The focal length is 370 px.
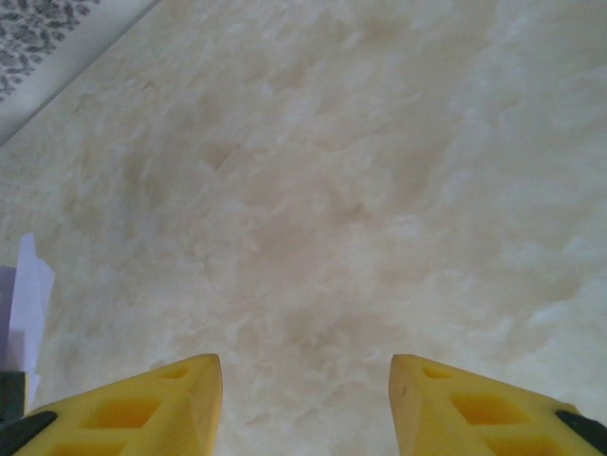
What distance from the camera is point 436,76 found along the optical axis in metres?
0.229

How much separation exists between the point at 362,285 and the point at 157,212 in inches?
8.81

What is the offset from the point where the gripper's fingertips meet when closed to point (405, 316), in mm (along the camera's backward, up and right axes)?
(-115, -12, 56)

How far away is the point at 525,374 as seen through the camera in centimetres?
17.2

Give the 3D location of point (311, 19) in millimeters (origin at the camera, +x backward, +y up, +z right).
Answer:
(-299, 171, 6)

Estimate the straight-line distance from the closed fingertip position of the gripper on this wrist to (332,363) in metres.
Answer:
0.141

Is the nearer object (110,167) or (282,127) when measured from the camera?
(282,127)

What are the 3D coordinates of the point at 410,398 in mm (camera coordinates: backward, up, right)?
(-78, -35, 22)

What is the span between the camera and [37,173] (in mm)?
539

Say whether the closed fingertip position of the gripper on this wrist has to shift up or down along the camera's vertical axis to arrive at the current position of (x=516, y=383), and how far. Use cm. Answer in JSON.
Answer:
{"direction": "down", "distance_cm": 3.6}

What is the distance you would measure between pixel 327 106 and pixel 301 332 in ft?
0.526

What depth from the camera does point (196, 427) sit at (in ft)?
0.245

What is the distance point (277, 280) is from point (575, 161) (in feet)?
0.607

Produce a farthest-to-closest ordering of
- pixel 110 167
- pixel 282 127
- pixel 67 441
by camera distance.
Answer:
pixel 110 167 → pixel 282 127 → pixel 67 441

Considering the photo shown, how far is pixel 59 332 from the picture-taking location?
40.9 cm

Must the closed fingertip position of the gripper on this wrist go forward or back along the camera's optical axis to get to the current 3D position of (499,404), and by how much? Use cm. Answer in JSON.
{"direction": "back", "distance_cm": 2.4}

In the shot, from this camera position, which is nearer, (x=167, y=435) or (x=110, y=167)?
(x=167, y=435)

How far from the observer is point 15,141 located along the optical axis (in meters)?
0.620

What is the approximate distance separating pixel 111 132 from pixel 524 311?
453mm

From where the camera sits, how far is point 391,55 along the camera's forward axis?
0.251 metres

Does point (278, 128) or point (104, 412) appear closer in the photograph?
point (104, 412)

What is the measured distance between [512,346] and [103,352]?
349mm

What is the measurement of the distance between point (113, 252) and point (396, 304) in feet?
0.996

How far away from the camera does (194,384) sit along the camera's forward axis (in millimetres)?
74

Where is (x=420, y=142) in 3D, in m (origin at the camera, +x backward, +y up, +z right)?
(-0.226, 0.055, 0.071)

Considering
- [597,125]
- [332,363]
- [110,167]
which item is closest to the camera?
[597,125]

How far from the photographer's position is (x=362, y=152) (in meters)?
0.247
